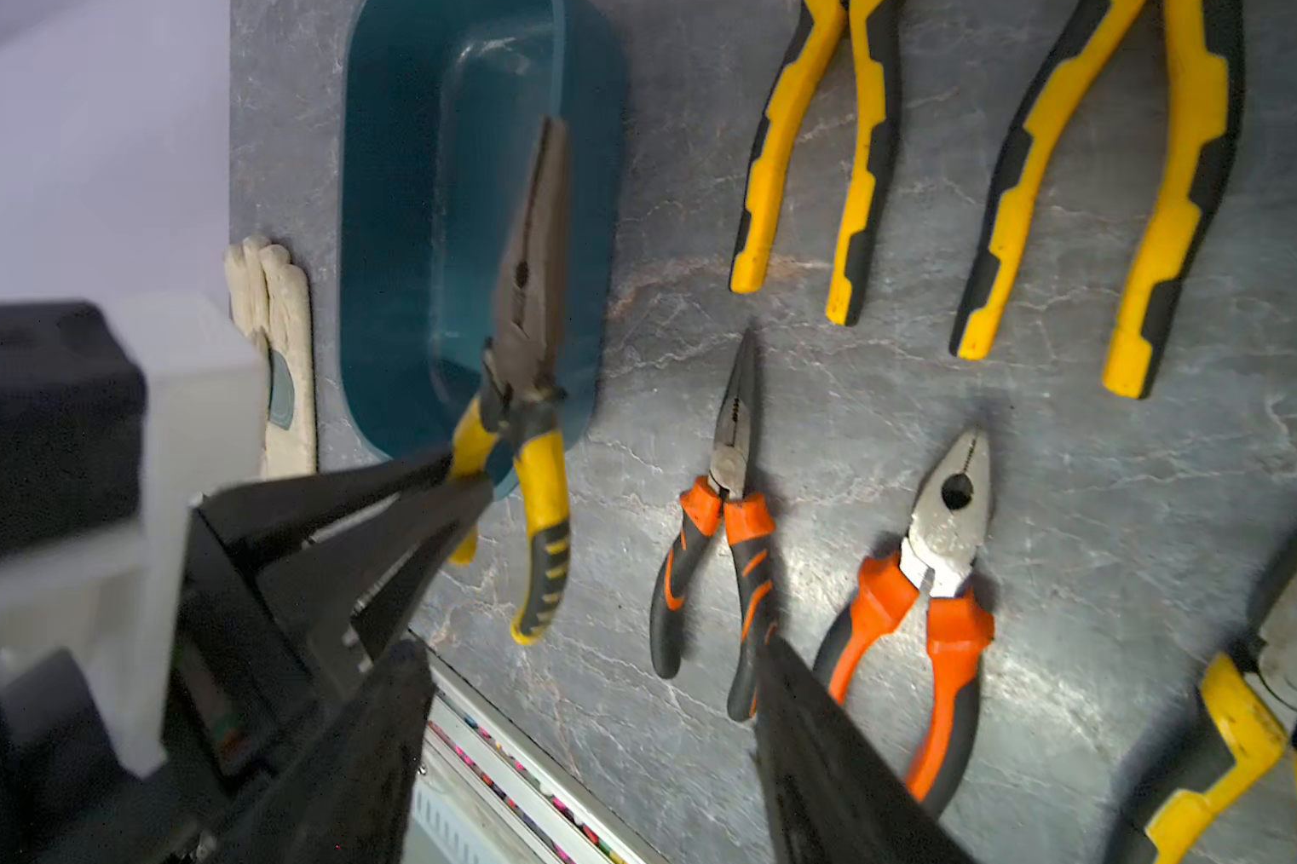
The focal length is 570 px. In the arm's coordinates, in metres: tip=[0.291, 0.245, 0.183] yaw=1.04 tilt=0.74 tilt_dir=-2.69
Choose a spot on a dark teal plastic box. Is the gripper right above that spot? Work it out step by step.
Dark teal plastic box: pixel (479, 48)
Going straight down, the gripper lands at: (849, 458)
Gap right in the picture ≈ -0.206 m
Gap up in the picture ≈ 0.195 m
Picture right, in the arm's axes = (cos(yaw), sin(yaw)) = (cos(1.04), sin(1.04)) = (0.506, 0.862)
Picture up, in the arm's axes = (-sin(yaw), cos(yaw)) = (-0.862, 0.506)
Move = gap right · picture right + gap up · picture up = -0.206 · (0.506, 0.862) + 0.195 · (-0.862, 0.506) = (-0.272, -0.079) m
Target = tip + move = (0.291, 0.245) + (-0.272, -0.079) = (0.019, 0.166) m
Distance to move = √((-0.272)² + (-0.079)²) = 0.283 m
Lined up (within 0.02 m)? 0.283 ≥ 0.02, so no
